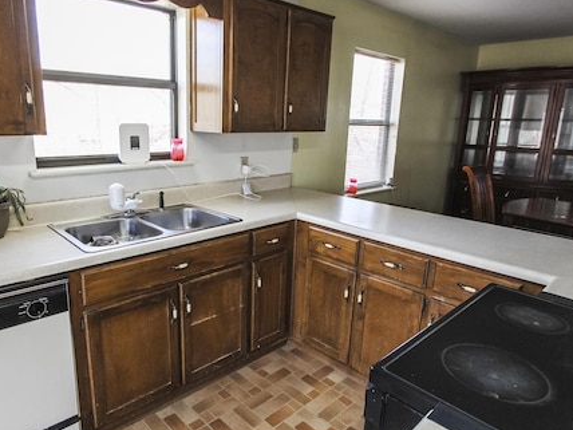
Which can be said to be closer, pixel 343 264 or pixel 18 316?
pixel 18 316

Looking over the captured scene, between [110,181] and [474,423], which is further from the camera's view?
[110,181]

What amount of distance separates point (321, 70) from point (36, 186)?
6.25ft

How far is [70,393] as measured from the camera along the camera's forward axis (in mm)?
1602

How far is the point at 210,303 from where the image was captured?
2100 millimetres

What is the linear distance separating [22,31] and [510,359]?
196 cm

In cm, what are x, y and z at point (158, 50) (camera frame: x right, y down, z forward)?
(-77, -98, 240)

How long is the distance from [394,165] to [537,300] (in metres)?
2.97

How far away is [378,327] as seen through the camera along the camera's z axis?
2.24 m

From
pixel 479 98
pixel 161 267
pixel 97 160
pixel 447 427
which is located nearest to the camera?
pixel 447 427

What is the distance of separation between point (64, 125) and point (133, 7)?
776mm

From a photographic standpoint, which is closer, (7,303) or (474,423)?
(474,423)

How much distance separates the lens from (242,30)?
229 cm

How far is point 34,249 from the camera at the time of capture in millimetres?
1585

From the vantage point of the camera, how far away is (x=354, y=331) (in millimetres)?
2338

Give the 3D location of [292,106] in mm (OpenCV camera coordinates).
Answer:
(30, -700, 2672)

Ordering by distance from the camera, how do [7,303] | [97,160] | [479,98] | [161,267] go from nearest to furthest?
1. [7,303]
2. [161,267]
3. [97,160]
4. [479,98]

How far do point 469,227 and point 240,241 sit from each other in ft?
3.98

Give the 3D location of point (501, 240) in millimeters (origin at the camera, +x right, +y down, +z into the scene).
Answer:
(1011, 121, 2058)

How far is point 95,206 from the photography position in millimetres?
2119

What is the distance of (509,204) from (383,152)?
3.99 ft

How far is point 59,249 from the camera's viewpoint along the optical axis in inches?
63.3

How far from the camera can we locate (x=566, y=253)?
1.91m
